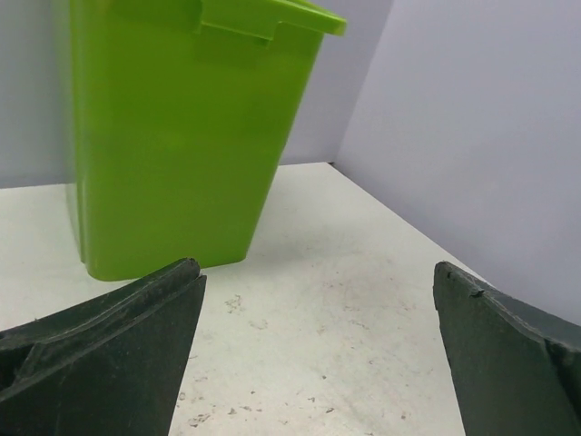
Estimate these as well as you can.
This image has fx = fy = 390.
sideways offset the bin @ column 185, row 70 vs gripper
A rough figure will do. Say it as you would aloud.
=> left: fourteen centimetres
